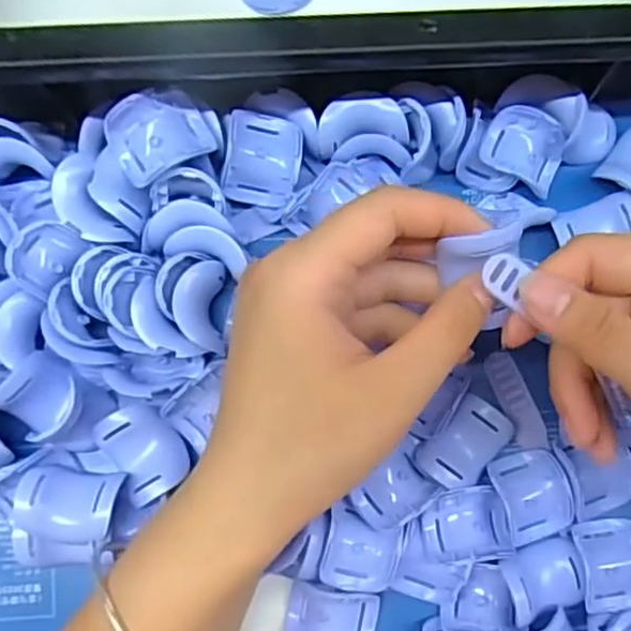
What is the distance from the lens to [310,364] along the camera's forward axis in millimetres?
213

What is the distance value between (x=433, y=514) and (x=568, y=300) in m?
0.12

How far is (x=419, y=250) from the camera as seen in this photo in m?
0.25

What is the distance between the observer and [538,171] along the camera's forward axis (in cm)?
31.9

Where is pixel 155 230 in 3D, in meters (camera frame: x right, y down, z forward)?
(-0.064, -0.034, 0.304)

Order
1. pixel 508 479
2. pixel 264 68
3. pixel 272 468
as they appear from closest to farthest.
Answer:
pixel 272 468 → pixel 264 68 → pixel 508 479

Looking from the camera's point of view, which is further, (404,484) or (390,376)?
(404,484)

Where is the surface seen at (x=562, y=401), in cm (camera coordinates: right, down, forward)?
(8.5, 2.9, 23.4)

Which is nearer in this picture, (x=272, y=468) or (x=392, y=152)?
(x=272, y=468)

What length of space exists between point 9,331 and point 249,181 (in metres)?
0.11

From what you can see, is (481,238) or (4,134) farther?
(4,134)

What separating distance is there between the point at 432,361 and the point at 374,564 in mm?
108

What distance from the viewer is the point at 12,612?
307 mm

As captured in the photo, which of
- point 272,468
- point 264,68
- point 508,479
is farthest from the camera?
point 508,479

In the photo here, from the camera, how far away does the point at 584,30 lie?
25.3 cm

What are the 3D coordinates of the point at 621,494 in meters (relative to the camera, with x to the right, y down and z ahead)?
(0.134, 0.078, 0.291)

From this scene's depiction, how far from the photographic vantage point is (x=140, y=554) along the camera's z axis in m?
0.24

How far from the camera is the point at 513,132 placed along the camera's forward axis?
31.4 centimetres

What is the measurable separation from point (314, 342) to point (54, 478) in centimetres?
14.5

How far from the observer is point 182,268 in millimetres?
295

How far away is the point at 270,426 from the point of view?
0.705 ft

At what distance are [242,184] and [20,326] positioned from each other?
0.350ft

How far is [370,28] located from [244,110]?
71 millimetres
